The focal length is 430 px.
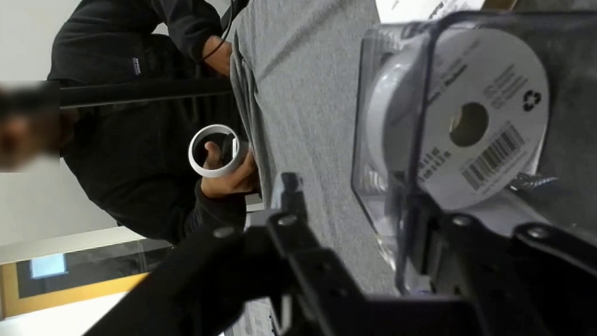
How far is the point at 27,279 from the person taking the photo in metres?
3.471

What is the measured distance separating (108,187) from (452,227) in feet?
3.421

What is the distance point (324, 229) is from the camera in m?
0.471

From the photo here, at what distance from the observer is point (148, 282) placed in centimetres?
9.8

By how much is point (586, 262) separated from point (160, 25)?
1.142m

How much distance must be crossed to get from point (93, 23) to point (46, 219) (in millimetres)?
603

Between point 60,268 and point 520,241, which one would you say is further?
point 60,268

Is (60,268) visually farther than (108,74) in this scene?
Yes

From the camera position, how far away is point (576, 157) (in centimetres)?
20.7

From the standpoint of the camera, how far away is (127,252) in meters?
4.090

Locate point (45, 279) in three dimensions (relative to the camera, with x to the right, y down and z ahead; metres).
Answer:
(-2.147, 0.945, 3.555)

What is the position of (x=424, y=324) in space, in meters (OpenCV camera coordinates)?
(0.026, 0.032, 0.091)

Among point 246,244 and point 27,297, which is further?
point 27,297

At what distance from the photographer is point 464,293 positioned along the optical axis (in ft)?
0.319

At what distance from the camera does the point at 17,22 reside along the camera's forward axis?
121.5 cm

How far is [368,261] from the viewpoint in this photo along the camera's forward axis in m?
0.399

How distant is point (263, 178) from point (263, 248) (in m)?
0.491
